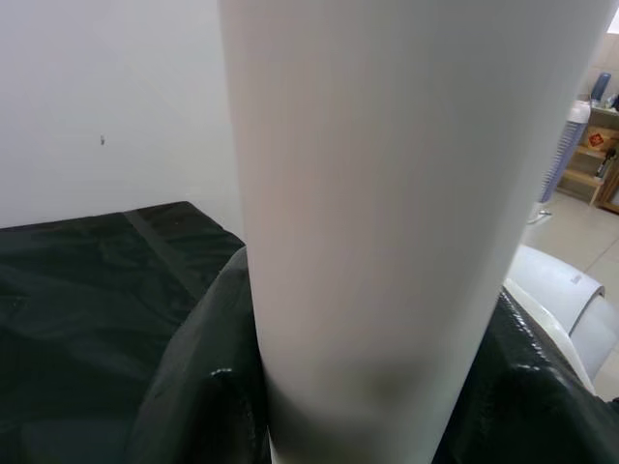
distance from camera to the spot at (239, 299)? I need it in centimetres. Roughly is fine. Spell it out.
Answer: six centimetres
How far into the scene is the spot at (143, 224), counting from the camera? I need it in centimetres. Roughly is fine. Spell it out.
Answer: fifty-one centimetres
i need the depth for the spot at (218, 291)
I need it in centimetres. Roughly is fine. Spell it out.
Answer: seven centimetres
